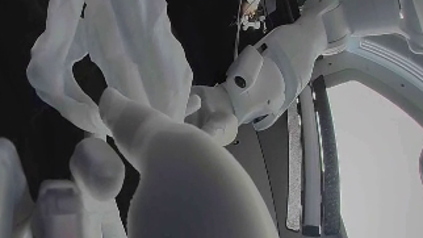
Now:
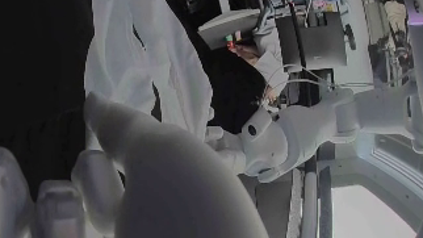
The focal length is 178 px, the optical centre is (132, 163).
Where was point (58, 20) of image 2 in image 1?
[4, 24]
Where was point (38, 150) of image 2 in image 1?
[22, 164]
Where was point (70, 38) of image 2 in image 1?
[22, 36]
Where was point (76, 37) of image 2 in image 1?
[28, 31]
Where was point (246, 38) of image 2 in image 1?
out of view
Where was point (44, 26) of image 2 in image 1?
out of view
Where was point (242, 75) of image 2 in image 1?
out of view
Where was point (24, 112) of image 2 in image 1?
out of view
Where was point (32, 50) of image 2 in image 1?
out of view
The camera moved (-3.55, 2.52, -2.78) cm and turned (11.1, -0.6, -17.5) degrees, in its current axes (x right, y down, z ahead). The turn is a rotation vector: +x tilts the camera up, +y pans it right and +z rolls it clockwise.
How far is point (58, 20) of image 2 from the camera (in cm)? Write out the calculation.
Match in image 1: (4, 24)
Lens distortion: too large to triangulate
Estimated depth ≈ 56.0 cm
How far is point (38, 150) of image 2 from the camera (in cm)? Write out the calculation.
Match in image 1: (22, 164)
Lens distortion: too large to triangulate
Estimated depth ≈ 51.3 cm
